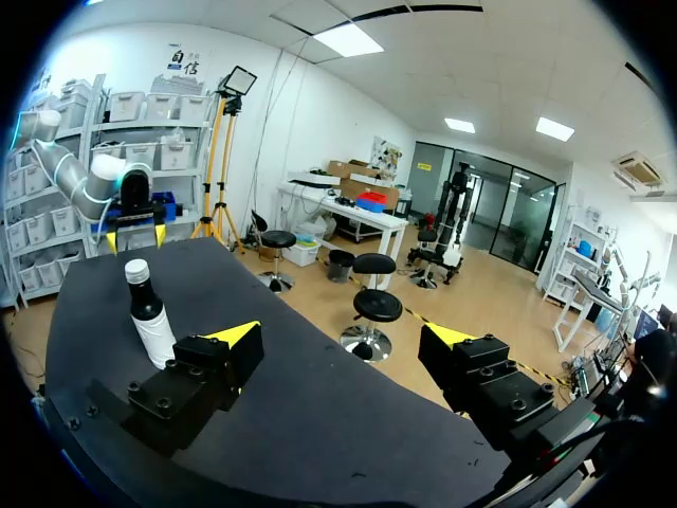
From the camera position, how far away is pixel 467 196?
2644 mm

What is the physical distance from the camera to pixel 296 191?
7.834 feet

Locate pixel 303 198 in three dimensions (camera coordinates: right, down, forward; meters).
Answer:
(-0.433, -0.549, 2.329)

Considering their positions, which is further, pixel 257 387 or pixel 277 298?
pixel 277 298

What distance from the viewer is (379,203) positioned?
2.123 meters

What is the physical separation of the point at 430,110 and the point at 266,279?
12.975ft

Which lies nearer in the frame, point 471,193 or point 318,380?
point 318,380

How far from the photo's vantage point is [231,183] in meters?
2.284

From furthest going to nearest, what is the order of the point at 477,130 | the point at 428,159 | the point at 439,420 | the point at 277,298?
the point at 428,159 → the point at 477,130 → the point at 277,298 → the point at 439,420

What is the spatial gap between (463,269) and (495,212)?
206.4 cm

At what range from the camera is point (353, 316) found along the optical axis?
1790 mm

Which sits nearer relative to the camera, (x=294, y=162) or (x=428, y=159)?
(x=294, y=162)

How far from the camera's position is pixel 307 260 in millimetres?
2529

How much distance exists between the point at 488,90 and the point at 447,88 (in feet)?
1.989

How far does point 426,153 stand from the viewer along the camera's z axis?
5.049 metres

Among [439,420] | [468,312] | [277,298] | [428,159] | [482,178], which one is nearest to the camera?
[439,420]

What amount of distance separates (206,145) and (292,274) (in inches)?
60.41

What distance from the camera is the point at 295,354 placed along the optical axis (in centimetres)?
40.1

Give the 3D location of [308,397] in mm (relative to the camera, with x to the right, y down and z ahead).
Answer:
(-59, 249, 313)

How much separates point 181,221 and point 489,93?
3785mm

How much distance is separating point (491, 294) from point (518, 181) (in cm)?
305.4

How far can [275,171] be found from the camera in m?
2.689

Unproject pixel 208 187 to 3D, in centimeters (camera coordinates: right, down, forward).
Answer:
(-111.0, -50.9, 155.3)
